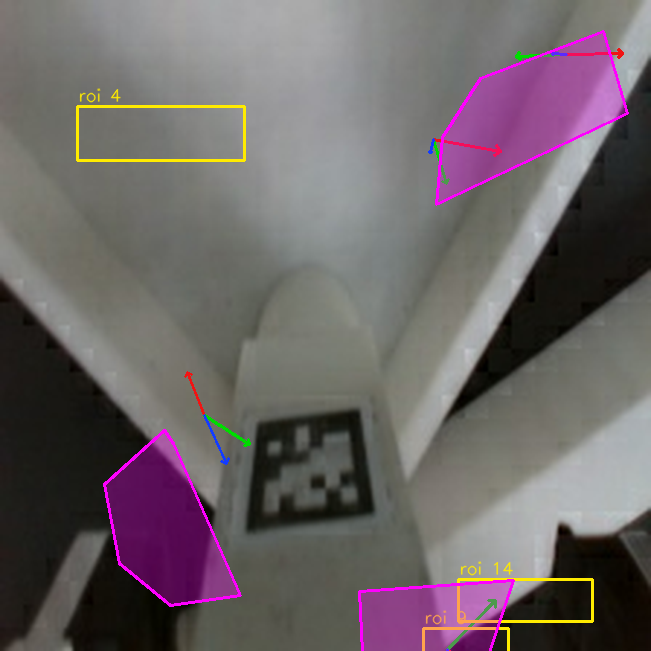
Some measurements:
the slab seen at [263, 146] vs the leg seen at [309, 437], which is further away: The slab.
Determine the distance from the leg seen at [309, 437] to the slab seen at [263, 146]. Approx. 0.057 m.
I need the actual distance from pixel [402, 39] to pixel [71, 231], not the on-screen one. Approx. 0.092 m.
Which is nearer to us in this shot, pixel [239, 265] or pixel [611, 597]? Pixel [611, 597].
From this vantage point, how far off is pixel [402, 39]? Approx. 0.122 m.
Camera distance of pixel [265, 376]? Approx. 0.100 m.
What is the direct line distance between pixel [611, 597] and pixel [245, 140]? Approx. 0.100 m.
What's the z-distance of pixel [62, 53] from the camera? Approx. 0.118 m.
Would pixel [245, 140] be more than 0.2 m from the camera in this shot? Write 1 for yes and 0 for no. 0
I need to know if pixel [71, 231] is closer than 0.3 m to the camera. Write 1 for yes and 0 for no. 1
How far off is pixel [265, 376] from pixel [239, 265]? Approx. 0.037 m.
